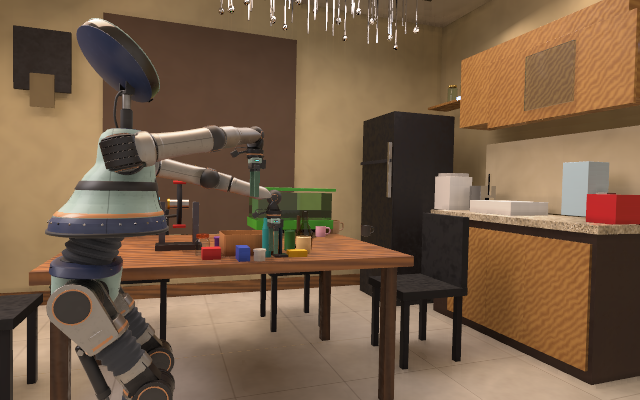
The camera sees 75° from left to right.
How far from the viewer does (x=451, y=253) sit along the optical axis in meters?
2.70

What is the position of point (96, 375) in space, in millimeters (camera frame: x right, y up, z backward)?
(-661, -519, -1240)

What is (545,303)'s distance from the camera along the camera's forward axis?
261.4 centimetres

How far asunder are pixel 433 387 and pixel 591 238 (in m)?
1.21

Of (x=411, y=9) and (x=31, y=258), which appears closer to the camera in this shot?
(x=31, y=258)

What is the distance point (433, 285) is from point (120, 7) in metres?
3.61

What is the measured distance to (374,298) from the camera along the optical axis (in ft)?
9.35

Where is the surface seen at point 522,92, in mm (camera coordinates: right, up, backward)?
(1532, 813, -3174)

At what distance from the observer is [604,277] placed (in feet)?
7.72

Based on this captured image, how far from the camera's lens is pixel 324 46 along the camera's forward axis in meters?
4.49

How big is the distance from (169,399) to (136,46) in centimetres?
106.3

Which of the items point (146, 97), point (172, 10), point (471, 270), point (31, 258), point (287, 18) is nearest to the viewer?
point (146, 97)

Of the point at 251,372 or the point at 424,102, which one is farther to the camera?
the point at 424,102

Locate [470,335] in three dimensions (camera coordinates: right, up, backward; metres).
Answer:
(1.119, -1.007, -3.119)

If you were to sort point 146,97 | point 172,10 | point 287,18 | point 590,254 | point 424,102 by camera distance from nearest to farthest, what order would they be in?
point 146,97, point 590,254, point 172,10, point 287,18, point 424,102

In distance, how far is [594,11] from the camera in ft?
8.68

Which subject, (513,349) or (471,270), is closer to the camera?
(513,349)

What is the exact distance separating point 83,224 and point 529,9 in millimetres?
4045

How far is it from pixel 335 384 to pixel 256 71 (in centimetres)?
308.4

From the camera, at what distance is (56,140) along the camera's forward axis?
145.04 inches

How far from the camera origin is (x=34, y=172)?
3637 mm

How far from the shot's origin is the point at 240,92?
164.24 inches

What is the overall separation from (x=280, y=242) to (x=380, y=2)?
11.079 ft
